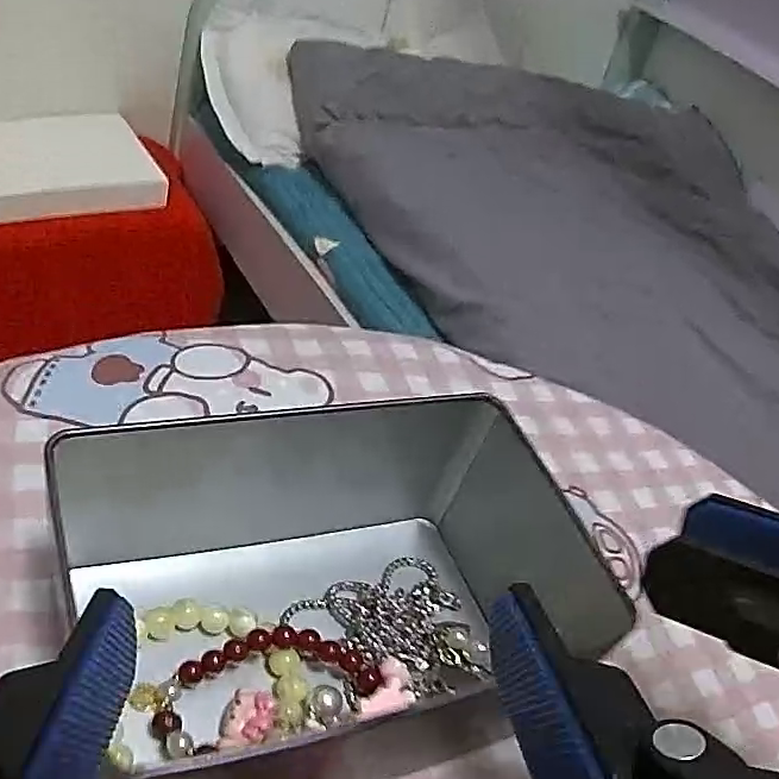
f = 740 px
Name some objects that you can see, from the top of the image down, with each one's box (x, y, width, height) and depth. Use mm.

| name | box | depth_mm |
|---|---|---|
| silver chain | [279, 557, 209, 142] | 241 |
| dark red bead bracelet | [175, 626, 208, 69] | 220 |

